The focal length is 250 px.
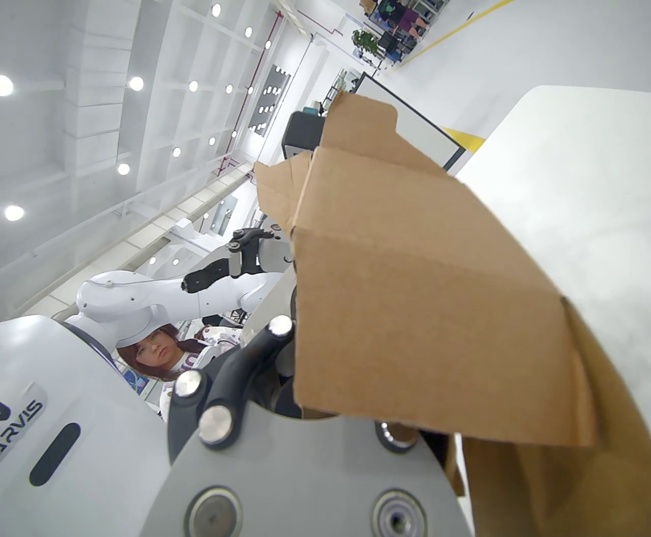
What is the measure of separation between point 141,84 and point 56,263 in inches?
134.49

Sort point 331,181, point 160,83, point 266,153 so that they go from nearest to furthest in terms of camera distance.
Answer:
point 331,181 → point 160,83 → point 266,153

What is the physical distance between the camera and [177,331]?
100.8 cm

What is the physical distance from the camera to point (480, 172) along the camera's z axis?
17.10 inches

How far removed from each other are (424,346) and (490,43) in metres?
2.116

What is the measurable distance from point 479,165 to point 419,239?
0.487 metres

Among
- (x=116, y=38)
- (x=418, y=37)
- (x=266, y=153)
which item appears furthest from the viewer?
(x=266, y=153)

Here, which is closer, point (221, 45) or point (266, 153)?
point (221, 45)

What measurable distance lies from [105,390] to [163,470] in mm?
147

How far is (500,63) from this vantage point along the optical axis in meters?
1.218

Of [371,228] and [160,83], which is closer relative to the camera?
[371,228]

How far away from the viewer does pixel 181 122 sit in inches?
194.68

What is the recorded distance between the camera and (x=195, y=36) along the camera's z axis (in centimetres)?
397.0

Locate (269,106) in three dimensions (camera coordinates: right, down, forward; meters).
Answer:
(-1.222, -3.616, 5.783)

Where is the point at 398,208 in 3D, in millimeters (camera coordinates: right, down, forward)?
(27, -16, 82)

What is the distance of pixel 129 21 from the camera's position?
3.006 metres

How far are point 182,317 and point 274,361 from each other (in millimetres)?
503

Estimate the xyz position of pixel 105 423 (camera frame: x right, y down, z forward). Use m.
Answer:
(-0.281, 0.221, 0.288)

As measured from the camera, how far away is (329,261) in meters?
0.065

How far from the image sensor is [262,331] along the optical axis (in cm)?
8.2

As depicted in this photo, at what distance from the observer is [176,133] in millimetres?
4992

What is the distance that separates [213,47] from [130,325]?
5.996 m
